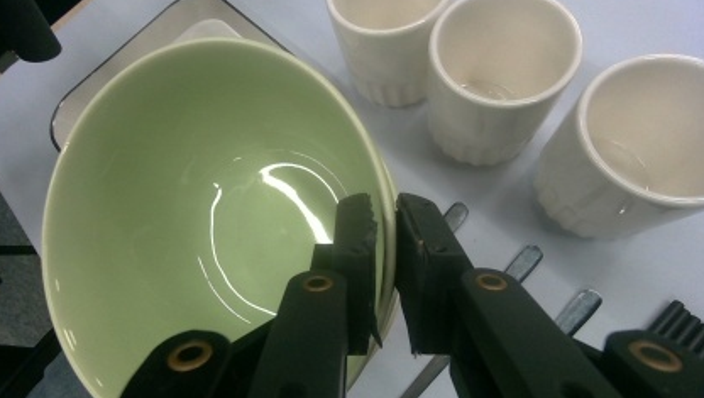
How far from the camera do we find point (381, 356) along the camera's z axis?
0.191 m

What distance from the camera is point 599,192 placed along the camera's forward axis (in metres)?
0.144

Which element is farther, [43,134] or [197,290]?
[43,134]

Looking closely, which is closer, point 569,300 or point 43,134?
point 569,300

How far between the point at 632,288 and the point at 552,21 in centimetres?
13.5

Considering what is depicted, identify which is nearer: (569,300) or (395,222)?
(395,222)

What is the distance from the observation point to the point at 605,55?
222 mm

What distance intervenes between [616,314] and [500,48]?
0.145m

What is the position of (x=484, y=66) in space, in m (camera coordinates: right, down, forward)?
(0.075, -0.074, 0.207)

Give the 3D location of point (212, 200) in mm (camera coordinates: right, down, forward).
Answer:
(-69, 1, 181)

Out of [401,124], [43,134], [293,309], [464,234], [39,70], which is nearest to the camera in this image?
[293,309]

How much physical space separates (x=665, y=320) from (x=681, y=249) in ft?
0.125

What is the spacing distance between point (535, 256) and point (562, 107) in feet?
0.300

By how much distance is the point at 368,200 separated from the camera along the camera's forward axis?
10.0 cm

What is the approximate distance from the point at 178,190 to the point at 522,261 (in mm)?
176

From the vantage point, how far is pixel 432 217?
89 millimetres

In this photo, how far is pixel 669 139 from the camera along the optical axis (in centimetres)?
16.8

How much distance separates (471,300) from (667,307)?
175 millimetres

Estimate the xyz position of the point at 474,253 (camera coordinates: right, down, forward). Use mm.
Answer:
(66, 29, 199)

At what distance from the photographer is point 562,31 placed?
0.522 feet

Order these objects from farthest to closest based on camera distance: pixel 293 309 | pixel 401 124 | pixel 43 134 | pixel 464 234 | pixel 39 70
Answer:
pixel 39 70 → pixel 43 134 → pixel 401 124 → pixel 464 234 → pixel 293 309

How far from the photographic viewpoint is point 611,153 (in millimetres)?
197

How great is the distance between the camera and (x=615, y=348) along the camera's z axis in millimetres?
53
